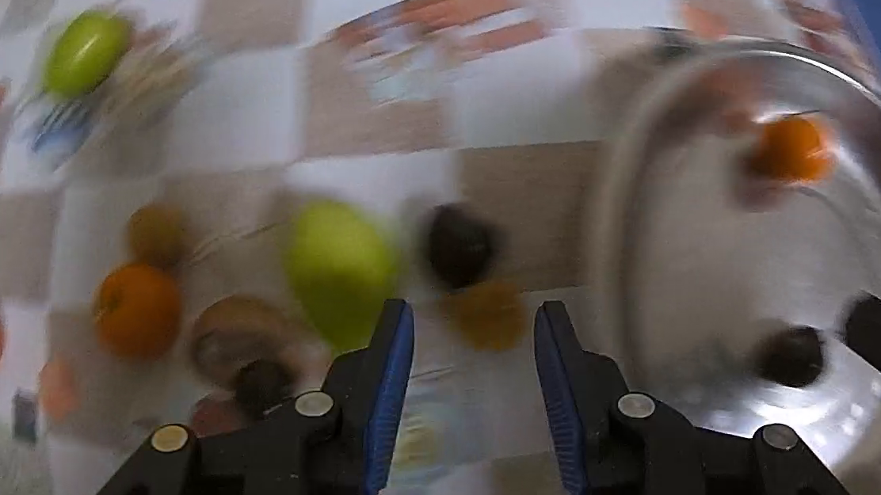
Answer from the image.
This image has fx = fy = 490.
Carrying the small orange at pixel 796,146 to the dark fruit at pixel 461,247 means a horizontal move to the left in the frame.
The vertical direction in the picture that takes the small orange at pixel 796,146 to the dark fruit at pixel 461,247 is down.
